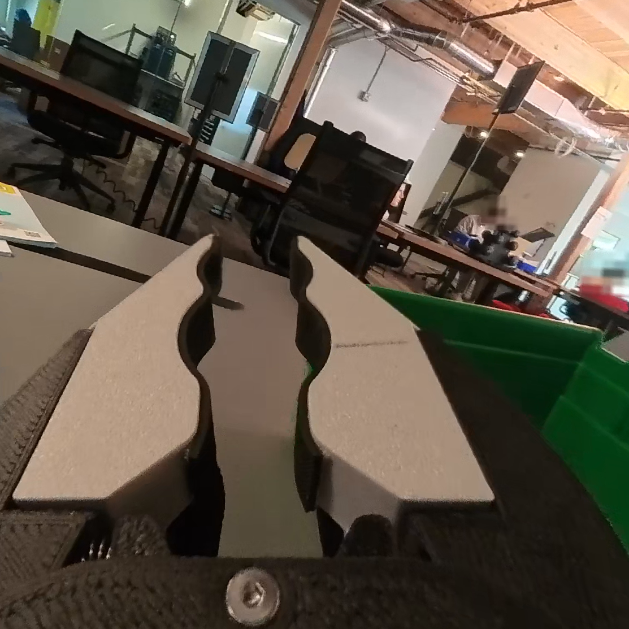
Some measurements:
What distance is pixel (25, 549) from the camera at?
5.6 centimeters.

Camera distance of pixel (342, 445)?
7.4 centimeters.

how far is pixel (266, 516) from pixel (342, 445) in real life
16.8 centimeters.

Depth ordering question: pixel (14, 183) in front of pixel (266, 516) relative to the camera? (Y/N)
N.

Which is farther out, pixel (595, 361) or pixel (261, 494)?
Pixel (595, 361).

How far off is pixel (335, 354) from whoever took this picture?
9.1 centimeters.

